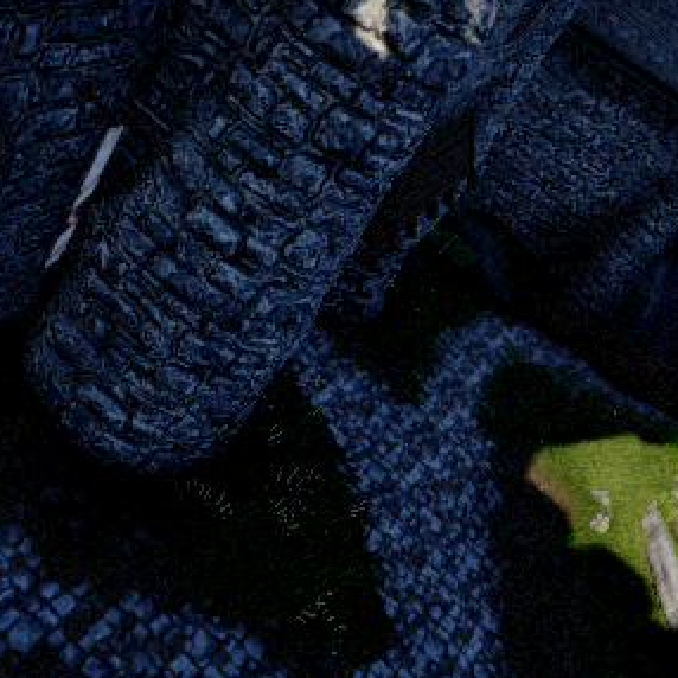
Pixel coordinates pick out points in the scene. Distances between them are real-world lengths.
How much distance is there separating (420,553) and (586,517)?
6520 millimetres

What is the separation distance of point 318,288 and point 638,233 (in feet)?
64.5

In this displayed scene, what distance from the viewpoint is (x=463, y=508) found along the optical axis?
18.3 m

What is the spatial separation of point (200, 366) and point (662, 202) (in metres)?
21.0

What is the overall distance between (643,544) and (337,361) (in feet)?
30.7

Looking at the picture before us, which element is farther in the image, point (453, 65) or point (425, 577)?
point (425, 577)

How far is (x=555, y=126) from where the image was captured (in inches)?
1024

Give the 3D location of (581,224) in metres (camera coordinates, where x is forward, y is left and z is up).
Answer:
(28.64, -8.54, 4.18)

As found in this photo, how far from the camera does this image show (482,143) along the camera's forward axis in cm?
1860

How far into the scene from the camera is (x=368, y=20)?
952 centimetres

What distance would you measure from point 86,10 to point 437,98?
4.68 meters

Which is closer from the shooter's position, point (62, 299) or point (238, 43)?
point (238, 43)

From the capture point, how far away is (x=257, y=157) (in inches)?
413

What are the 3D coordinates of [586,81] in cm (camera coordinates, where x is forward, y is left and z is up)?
(2502, -763, 815)

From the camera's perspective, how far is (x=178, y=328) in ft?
38.7

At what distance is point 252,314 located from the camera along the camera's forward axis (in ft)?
38.0

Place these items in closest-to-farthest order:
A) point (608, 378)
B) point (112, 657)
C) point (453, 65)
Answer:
point (453, 65), point (112, 657), point (608, 378)

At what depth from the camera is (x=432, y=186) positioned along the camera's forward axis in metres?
15.4

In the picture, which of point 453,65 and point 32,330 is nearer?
point 453,65

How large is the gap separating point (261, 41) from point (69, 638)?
9.08 m

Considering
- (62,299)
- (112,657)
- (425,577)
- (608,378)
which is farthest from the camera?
(608,378)

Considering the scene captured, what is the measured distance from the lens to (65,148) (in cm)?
1107

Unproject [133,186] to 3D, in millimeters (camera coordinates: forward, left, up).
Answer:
(11825, 3342, 2460)
